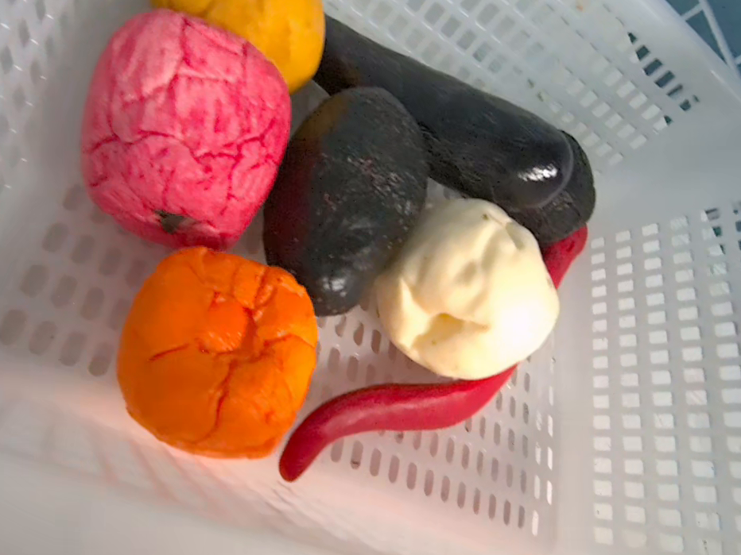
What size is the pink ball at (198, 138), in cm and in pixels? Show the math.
True span: about 5.6 cm
Edges: (86, 100), (279, 166)
Span in pixels = sqrt((279 - 86)^2 + (166 - 100)^2) = 204 px
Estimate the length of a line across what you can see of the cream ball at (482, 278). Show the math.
True span: about 6.2 cm
Edges: (421, 365), (521, 225)
Span in pixels = sqrt((521 - 421)^2 + (365 - 225)^2) = 172 px
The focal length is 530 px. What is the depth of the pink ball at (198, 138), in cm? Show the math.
Distance from the camera = focal length * true span / span in pixels = 530 * 5.6 / 204 = 14.5 cm
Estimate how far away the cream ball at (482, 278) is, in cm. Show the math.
Distance from the camera = focal length * true span / span in pixels = 530 * 6.2 / 172 = 19.1 cm
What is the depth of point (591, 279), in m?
0.305
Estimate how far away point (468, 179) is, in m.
0.224
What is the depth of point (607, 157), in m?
0.305
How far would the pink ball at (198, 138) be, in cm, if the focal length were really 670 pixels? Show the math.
Distance from the camera = focal length * true span / span in pixels = 670 * 5.6 / 204 = 18.4 cm
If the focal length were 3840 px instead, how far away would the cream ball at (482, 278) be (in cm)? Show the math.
Distance from the camera = focal length * true span / span in pixels = 3840 * 6.2 / 172 = 138.4 cm
